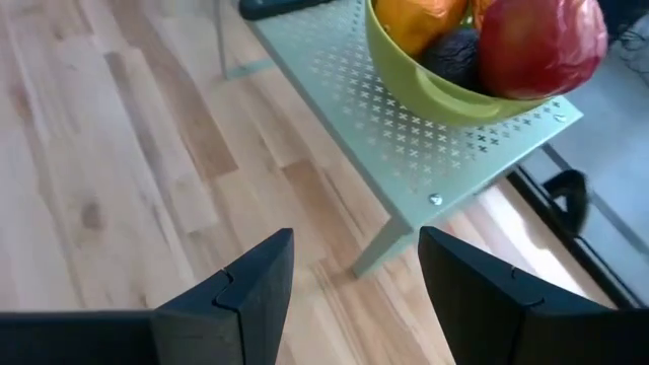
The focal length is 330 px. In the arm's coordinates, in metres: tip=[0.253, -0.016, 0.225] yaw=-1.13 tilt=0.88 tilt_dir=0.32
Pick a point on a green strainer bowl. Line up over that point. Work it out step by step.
Green strainer bowl: pixel (445, 96)
Spot straight below the gripper: (304, 322)
Offset right in the image: about 0.061 m
Offset up in the image: about 0.101 m
Image right, in the arm's axes = (cos(yaw), sin(yaw)) = (cos(-1.13), sin(-1.13)) = (0.427, -0.904)
Image up, in the arm's axes = (-sin(yaw), cos(yaw)) = (0.904, 0.427)
Move = offset right * image right + offset up * image up = 0.061 * (0.427, -0.904) + 0.101 * (0.904, 0.427) = (0.117, -0.012) m
Goal = tip + move = (0.253, -0.016) + (0.117, -0.012) = (0.370, -0.028) m
Length of the move = sqrt(0.117^2 + (-0.012)^2) = 0.118 m
Lined up before the move (within 0.02 m)? 0.118 >= 0.02, so no
